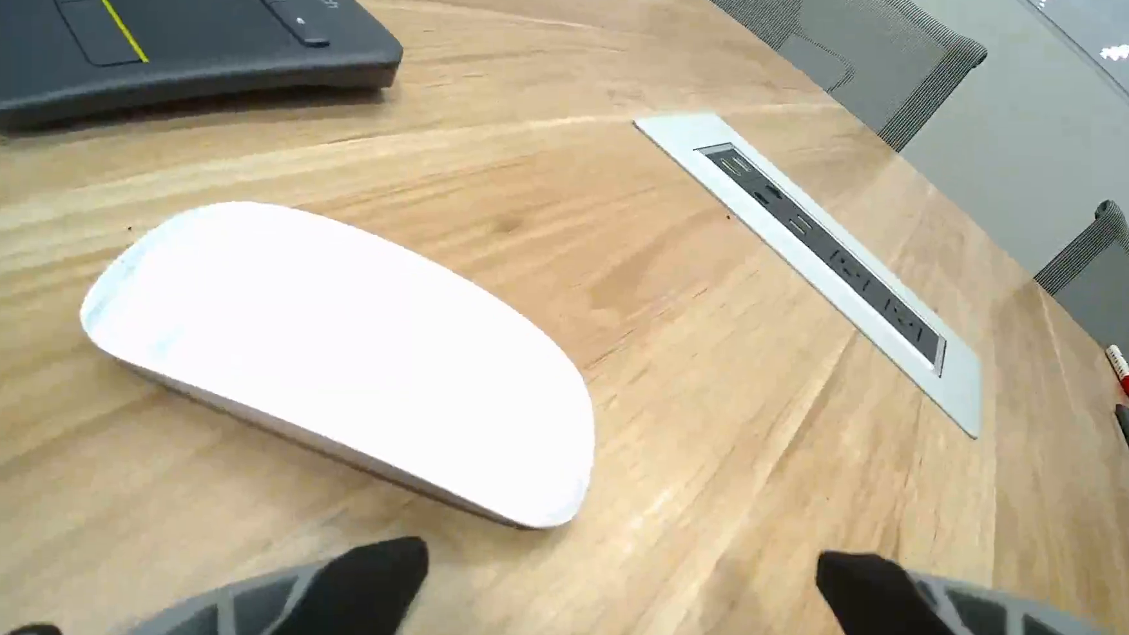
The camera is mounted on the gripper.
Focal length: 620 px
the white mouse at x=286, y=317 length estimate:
11.0 cm
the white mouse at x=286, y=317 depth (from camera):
12.4 cm
